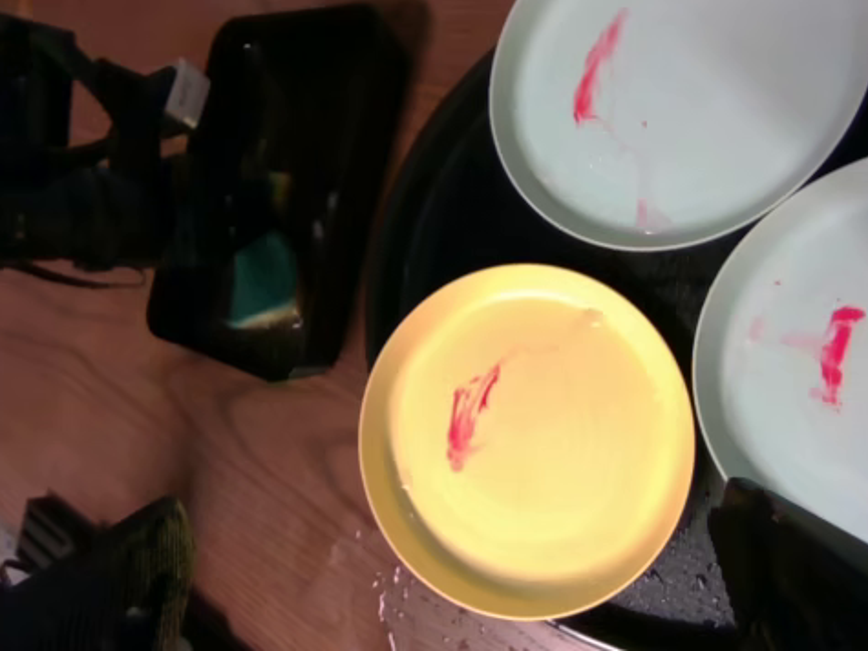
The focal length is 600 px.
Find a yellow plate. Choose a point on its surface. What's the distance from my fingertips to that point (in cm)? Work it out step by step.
Where the fingertips would meet: at (435, 537), depth: about 9.5 cm
Yellow plate: at (529, 421), depth: about 33.2 cm
Forward = object depth - fingertip depth = 33.2 - 9.5 = 23.7 cm
Right of the fingertips: about 5.2 cm
Down from the fingertips: about 2.2 cm
Straight-line distance = sqrt(forward^2 + right^2 + down^2) = sqrt(23.7^2 + 5.2^2 + 2.2^2) = 24.4 cm
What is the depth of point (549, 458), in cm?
32.3
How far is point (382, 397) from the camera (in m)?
0.36
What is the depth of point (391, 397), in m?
0.36
